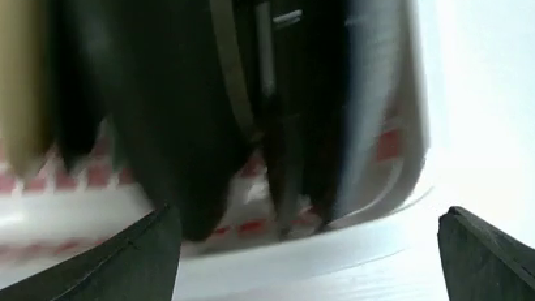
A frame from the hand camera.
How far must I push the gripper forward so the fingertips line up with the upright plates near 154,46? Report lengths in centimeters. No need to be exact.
Around 5cm.
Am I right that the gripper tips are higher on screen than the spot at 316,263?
Yes.
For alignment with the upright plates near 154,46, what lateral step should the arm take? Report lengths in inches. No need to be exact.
2in to the left.
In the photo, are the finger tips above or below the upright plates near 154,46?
Below.
